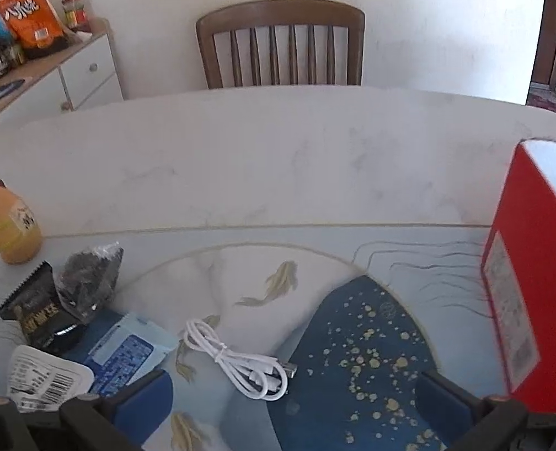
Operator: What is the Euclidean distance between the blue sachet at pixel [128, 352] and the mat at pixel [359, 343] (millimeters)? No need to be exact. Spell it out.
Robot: one hundred forty-four millimetres
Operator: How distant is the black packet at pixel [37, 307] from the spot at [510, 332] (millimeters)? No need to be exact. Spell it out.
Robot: three hundred eight millimetres
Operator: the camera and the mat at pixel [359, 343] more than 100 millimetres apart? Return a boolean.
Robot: true
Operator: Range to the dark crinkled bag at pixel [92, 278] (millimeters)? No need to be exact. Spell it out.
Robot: two hundred sixty-six millimetres
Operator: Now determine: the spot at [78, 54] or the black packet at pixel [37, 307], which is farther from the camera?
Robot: the spot at [78, 54]
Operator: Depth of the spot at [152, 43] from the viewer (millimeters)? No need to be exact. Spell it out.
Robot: one thousand one hundred nineteen millimetres
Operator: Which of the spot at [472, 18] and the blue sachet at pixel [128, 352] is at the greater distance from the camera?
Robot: the spot at [472, 18]
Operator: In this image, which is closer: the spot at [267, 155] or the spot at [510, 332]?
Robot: the spot at [510, 332]
